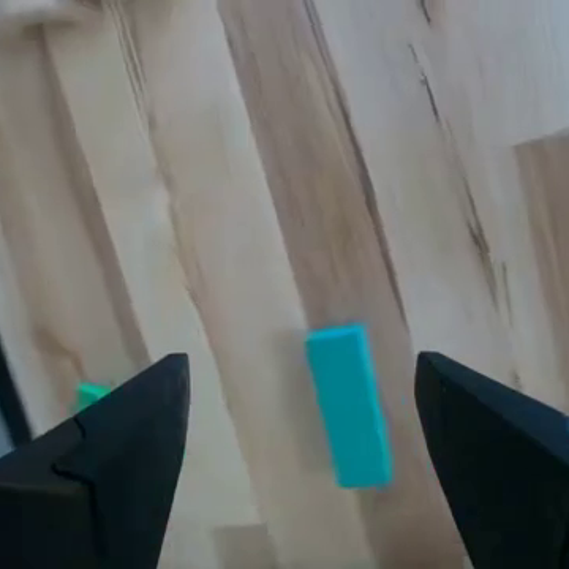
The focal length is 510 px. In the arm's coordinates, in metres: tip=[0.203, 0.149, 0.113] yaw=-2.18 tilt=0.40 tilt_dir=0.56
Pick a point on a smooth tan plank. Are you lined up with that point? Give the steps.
Smooth tan plank: pixel (568, 168)
Going straight down, the gripper lands at: (388, 274)
Offset right in the picture ≈ 0.066 m
Offset up in the picture ≈ 0.046 m
Picture right, in the arm's axes = (cos(yaw), sin(yaw)) = (cos(-2.18), sin(-2.18)) = (-0.572, -0.820)
Picture up, in the arm's axes = (-sin(yaw), cos(yaw)) = (0.820, -0.572)
Move = offset right × picture right + offset up × picture up = 0.066 × (-0.572, -0.820) + 0.046 × (0.820, -0.572) = (0.000, -0.080) m
Goal = tip + move = (0.203, 0.149) + (0.000, -0.080) = (0.203, 0.069) m
Distance to move = √(0.000² + (-0.080)²) = 0.080 m
Lined up (within 0.02 m)? 0.080 ≥ 0.02, so no
